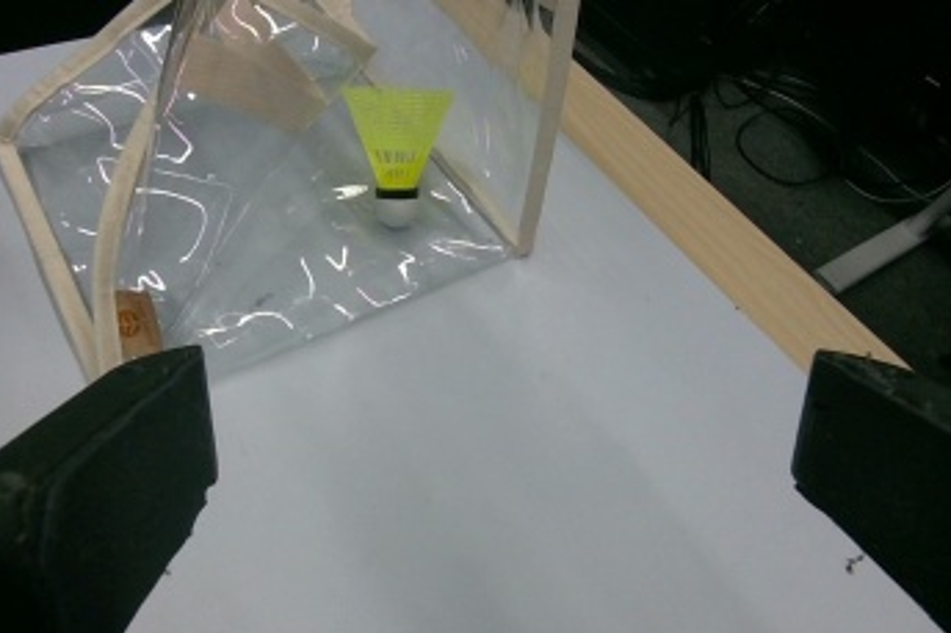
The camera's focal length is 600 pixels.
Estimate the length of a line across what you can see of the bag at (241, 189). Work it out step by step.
Actual size ~ 30.2 cm
Edge pixels: (9, 189), (543, 189)
Size in pixels = 543 - 9 = 534 px
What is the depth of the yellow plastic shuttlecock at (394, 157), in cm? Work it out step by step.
Actual size ~ 7.6 cm
Edge pixels: (392, 225), (398, 90)
Size in pixels = sqrt((398 - 392)**2 + (225 - 90)**2) = 135 px
Distance from the camera = focal length * actual size / size in pixels = 600 * 7.6 / 135 = 33.8 cm
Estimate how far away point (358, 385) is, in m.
0.31
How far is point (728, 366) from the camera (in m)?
0.35
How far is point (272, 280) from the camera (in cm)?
33.9
